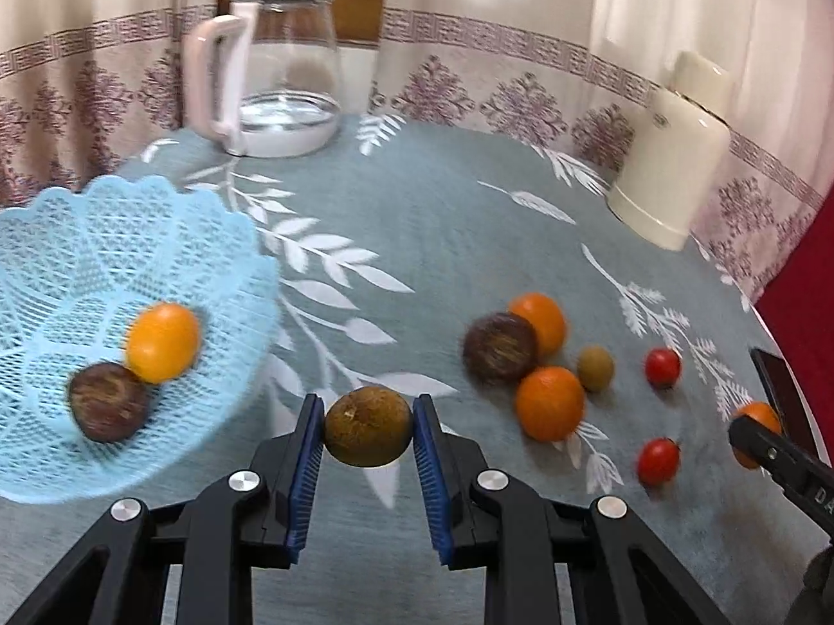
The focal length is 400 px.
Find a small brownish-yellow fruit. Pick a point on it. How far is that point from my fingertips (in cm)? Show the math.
Where the fingertips would meet: at (363, 411), depth ~ 13.1 cm
Small brownish-yellow fruit: at (367, 431), depth ~ 10.7 cm
Forward = object depth - fingertip depth = 10.7 - 13.1 = -2.4 cm
Right of the fingertips ~ 0.1 cm
Down from the fingertips ~ -0.1 cm
Total distance = sqrt(forward**2 + right**2 + down**2) = sqrt((-2.4)**2 + 0.1**2 + (-0.1)**2) = 2.4 cm
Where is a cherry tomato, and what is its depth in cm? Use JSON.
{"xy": [660, 456], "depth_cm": 16.3}
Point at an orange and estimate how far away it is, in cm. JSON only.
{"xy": [163, 337], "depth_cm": 17.3}
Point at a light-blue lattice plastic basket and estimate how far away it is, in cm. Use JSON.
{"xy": [38, 303], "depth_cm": 19.4}
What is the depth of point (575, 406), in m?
0.176
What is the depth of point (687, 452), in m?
0.184
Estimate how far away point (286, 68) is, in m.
0.369
